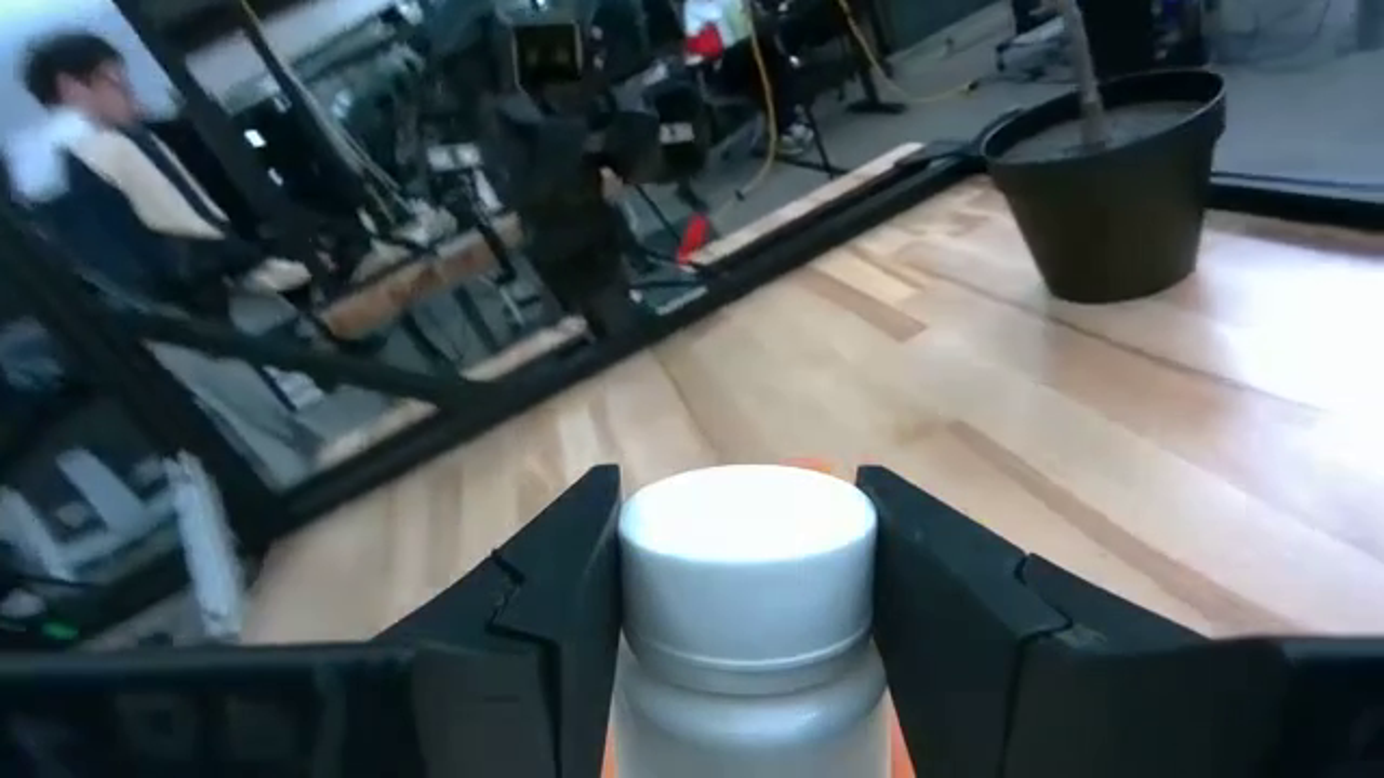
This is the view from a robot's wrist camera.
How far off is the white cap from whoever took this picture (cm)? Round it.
9
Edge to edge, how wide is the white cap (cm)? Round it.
3
